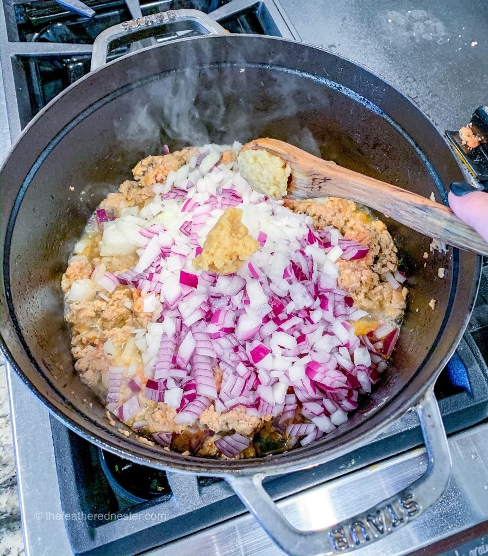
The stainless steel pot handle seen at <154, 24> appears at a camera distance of 45.8 cm.
